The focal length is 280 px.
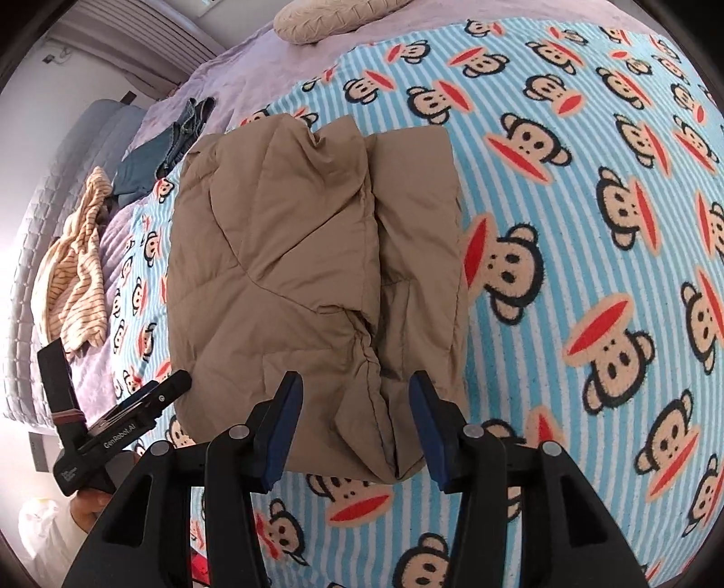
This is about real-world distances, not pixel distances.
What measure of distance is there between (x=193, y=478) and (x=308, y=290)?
122mm

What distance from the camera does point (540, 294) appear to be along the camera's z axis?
175mm

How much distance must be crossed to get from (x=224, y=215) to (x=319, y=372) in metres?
0.143

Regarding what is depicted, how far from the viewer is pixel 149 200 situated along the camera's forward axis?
20.66 inches

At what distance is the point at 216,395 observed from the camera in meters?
0.184

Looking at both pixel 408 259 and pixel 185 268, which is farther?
pixel 185 268

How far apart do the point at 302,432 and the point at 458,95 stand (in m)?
0.343

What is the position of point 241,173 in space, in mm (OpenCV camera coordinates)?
(-89, -106, 188)

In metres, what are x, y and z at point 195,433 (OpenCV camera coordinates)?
(-0.140, 0.111, 0.199)

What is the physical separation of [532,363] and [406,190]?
15.6cm

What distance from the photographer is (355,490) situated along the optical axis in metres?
0.206

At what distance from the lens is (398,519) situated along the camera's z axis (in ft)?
0.595

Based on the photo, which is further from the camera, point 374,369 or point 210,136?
point 210,136

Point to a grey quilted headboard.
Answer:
[59,190]

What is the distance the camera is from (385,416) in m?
0.147

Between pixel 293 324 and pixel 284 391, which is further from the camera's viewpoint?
pixel 293 324

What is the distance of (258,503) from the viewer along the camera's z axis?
24.3 centimetres

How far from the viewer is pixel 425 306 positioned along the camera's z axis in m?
0.159
